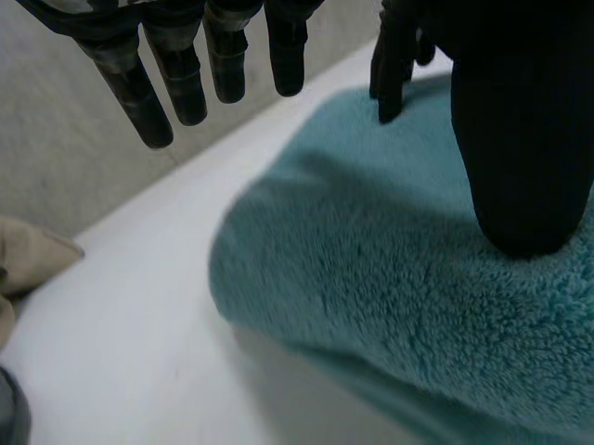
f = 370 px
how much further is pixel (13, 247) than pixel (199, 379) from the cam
About 26.6 cm.

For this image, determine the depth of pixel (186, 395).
About 20.3 cm.

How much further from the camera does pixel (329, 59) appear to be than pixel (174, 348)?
About 57.1 cm.

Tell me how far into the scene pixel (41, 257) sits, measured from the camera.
About 47.7 cm.

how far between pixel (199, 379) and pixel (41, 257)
About 39.3 cm.

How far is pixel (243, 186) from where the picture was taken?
About 42.8 cm.

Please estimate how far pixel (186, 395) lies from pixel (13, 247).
About 41.8 cm.

